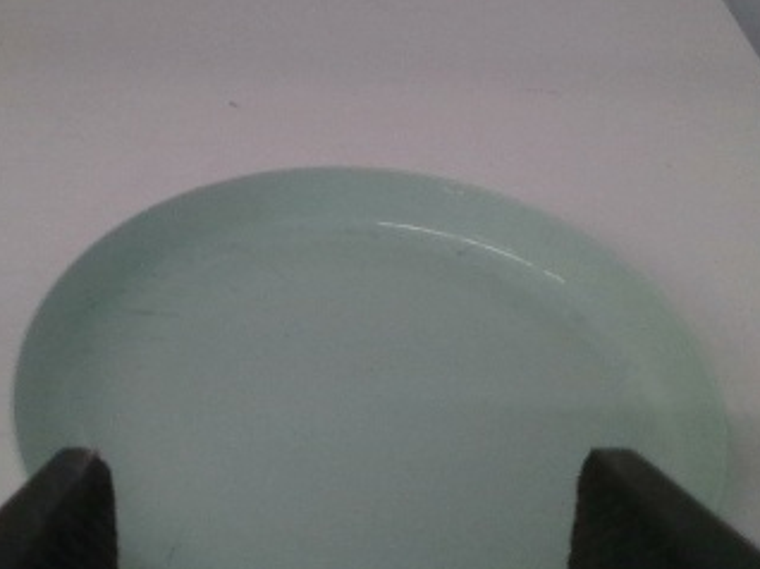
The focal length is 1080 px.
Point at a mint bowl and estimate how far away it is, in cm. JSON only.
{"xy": [366, 376], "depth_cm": 31.4}
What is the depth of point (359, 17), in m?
0.499
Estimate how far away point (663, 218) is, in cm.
38.3
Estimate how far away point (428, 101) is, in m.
0.442
